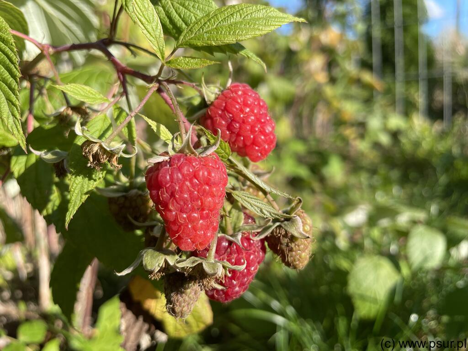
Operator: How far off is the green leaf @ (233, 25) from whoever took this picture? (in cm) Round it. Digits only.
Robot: 16
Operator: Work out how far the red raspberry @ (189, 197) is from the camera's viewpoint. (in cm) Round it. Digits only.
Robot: 16
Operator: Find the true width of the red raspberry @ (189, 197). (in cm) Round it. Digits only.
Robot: 2
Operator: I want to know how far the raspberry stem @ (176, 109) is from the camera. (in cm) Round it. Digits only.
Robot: 16
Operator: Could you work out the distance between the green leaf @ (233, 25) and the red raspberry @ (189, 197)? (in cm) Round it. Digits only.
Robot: 4
